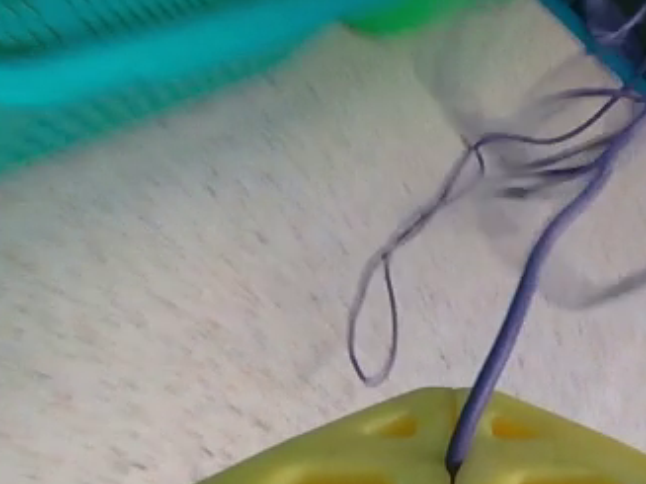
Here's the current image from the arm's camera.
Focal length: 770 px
Report the depth value at point (285, 117).
Answer: 40.8 cm
Checking: how far is point (117, 236) from point (121, 411)?
Answer: 7.3 cm
Measure the straight-line distance from point (247, 228) to point (285, 117).
Answer: 7.8 cm
